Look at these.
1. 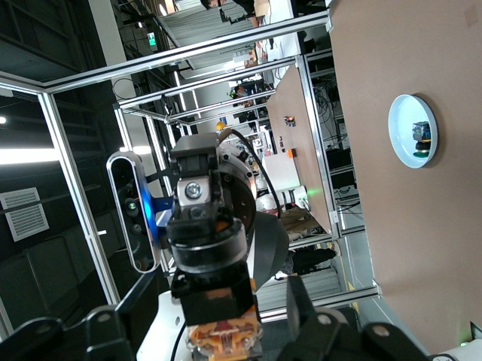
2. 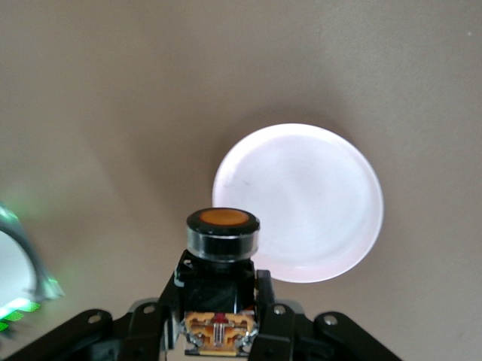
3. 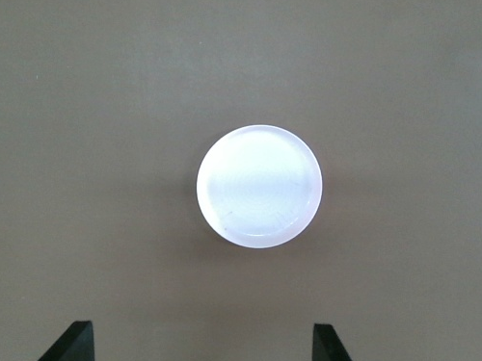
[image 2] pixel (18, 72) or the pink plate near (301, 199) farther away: Pixel (18, 72).
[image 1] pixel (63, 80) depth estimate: 115 centimeters.
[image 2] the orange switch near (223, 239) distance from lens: 13 centimeters.
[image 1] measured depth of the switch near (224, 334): 18 centimeters.
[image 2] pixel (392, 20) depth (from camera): 26 centimeters.
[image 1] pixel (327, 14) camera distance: 109 centimeters.
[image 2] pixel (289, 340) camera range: 9 centimeters.
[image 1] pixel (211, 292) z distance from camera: 17 centimeters.
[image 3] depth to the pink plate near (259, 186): 57 centimeters.
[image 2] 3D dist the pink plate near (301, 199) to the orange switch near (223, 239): 21 centimeters.
